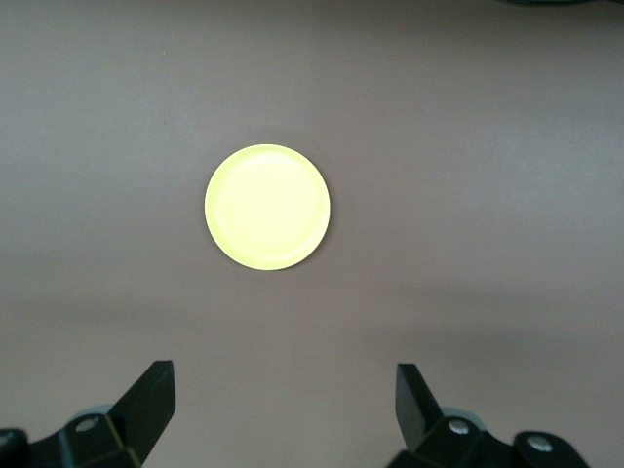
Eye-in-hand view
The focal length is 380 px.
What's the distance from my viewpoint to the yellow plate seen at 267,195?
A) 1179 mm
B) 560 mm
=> B)
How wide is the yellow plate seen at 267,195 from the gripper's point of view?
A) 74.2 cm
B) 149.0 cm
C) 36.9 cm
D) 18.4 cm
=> D)
